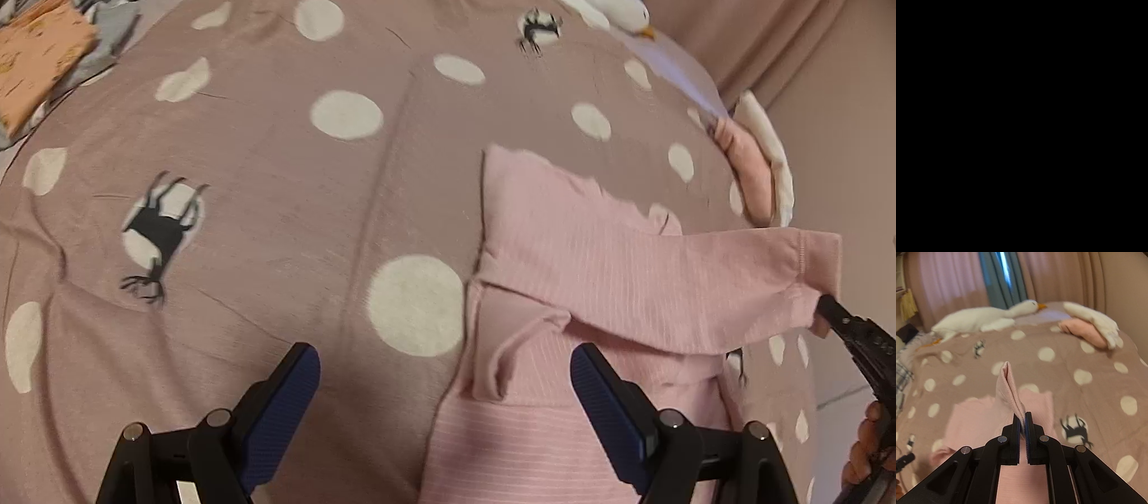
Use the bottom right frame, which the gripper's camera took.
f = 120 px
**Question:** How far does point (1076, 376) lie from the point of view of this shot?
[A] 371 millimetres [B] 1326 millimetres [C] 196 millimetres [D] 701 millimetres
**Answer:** A

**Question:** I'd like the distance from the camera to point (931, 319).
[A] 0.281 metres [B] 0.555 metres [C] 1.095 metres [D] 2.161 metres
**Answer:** C

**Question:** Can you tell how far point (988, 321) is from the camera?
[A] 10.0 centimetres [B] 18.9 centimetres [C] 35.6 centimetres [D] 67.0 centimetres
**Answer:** D

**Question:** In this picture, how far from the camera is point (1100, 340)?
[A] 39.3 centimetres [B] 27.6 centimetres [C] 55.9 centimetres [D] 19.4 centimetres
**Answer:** A

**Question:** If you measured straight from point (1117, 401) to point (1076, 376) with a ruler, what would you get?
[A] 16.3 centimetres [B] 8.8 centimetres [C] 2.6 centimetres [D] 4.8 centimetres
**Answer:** A

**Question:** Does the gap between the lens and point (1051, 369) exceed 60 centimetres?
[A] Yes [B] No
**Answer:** B

